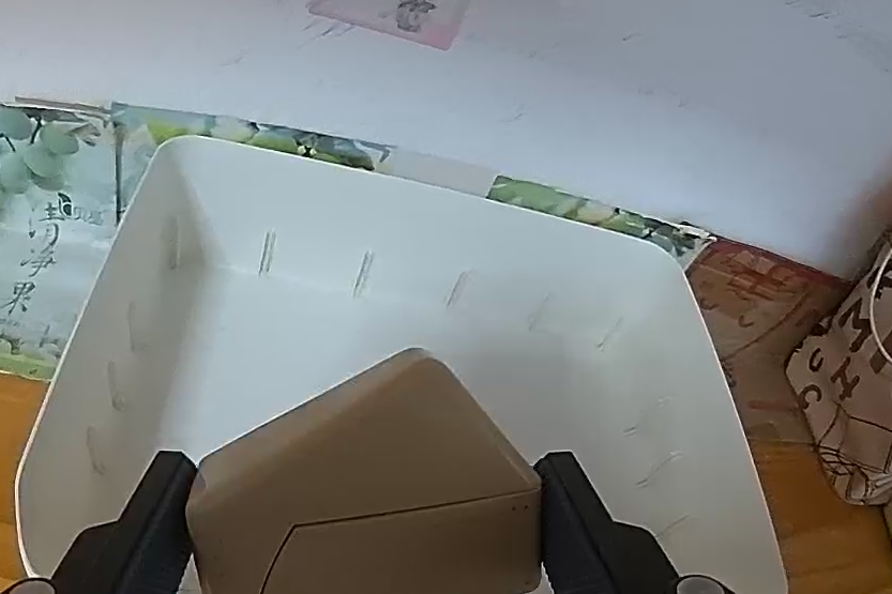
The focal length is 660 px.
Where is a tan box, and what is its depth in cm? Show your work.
Pixel: (384, 500)
Endpoints: (189, 532), (522, 459)
Apparent size = √((522 − 189)² + (532 − 459)²) = 341 px
Real size ≈ 5.4 cm
Distance = focal length × real size / apparent size = 660 × 5.4 / 341 = 10.5 cm
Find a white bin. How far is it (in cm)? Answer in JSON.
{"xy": [259, 278], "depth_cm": 39.8}
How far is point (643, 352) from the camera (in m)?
0.381
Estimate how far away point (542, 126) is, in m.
0.339
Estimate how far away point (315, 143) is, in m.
0.347
